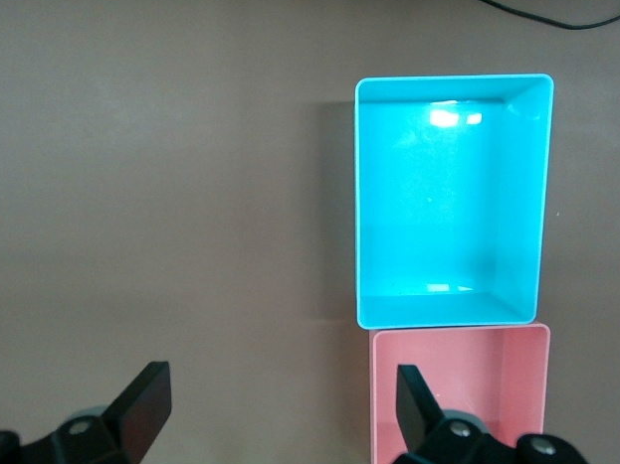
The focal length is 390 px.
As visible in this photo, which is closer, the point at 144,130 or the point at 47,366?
the point at 144,130

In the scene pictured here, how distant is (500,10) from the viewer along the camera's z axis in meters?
0.536

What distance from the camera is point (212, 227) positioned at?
0.586 meters

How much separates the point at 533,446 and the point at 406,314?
46.0 centimetres

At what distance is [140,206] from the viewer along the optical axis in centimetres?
58.0

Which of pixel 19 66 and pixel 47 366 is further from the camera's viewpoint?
pixel 47 366

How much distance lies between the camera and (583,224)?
585mm

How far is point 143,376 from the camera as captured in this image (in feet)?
0.444

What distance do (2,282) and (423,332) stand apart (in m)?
0.665

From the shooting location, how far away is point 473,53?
21.45 inches

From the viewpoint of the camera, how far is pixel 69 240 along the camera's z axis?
0.589 meters

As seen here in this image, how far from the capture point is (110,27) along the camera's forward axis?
53.9cm

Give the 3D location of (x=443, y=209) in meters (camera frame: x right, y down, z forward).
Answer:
(0.202, -0.035, 0.582)

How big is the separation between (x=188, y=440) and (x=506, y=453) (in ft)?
2.203

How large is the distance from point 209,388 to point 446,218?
1.536 ft

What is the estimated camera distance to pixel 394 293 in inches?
23.78

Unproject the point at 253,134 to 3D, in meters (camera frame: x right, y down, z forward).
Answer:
(-0.083, -0.142, 0.563)

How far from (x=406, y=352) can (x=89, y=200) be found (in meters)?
0.546

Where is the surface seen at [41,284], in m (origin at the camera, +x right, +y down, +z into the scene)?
(-0.420, 0.083, 0.600)

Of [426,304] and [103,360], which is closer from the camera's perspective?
[426,304]

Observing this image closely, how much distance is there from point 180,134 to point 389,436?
1.937ft
